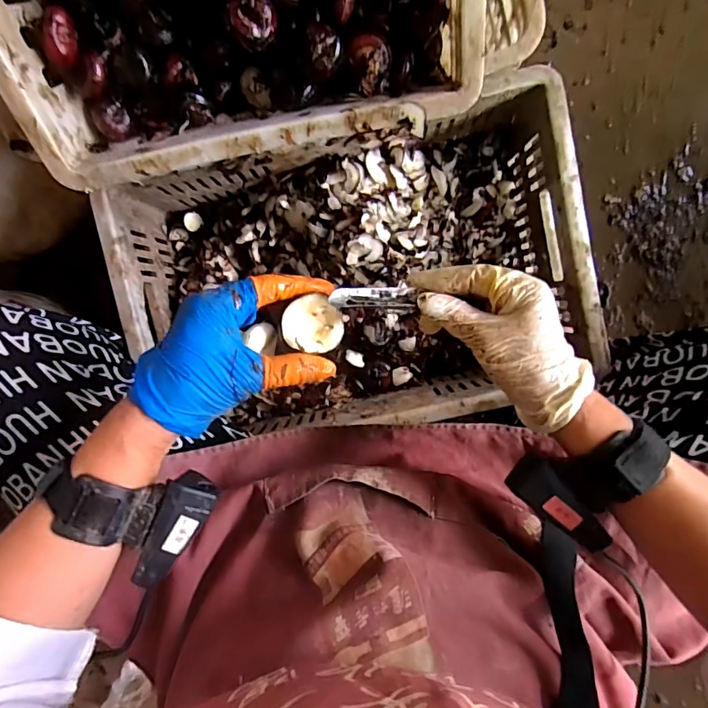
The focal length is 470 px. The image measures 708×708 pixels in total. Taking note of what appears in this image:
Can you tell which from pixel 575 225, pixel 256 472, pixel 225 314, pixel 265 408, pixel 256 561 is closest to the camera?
pixel 225 314

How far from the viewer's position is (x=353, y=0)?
347mm

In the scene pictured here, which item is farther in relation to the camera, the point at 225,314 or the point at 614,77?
the point at 614,77

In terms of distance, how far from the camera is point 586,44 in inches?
27.63

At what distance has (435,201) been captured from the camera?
0.55 m

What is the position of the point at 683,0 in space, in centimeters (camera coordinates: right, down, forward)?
(48.2, -51.7, 69.3)

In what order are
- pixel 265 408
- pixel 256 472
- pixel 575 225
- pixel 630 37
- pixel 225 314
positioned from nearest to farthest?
1. pixel 225 314
2. pixel 256 472
3. pixel 575 225
4. pixel 265 408
5. pixel 630 37

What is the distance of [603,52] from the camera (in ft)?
2.31

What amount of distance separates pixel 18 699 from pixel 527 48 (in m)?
0.60

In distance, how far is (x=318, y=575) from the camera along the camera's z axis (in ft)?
1.08

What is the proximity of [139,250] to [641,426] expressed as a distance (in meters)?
0.49

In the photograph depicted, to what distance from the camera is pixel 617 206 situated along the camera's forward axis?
721mm

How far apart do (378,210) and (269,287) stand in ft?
0.78

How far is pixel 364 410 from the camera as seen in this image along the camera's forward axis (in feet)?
1.69

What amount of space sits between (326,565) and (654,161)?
75.3cm

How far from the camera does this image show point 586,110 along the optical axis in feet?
2.33

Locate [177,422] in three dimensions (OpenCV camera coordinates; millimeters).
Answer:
(-105, 40, 281)

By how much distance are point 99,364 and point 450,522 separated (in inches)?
12.36

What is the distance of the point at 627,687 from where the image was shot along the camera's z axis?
1.234ft

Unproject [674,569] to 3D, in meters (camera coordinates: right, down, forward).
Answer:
(0.196, 0.132, 0.291)

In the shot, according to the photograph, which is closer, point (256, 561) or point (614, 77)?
point (256, 561)

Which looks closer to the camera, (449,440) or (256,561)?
(256,561)

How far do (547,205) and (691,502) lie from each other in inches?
13.41
